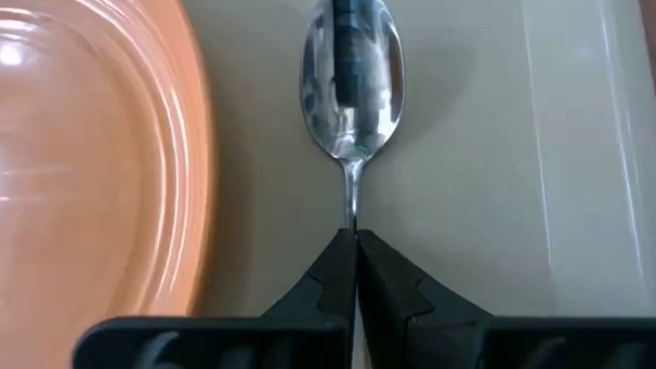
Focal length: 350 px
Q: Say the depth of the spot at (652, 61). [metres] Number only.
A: 0.099
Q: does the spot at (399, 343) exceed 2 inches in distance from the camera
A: yes
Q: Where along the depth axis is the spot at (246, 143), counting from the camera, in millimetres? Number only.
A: 114
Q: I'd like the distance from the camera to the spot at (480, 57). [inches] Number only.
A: 4.2
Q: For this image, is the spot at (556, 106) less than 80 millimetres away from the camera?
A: no
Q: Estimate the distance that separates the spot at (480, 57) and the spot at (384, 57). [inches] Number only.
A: 1.2
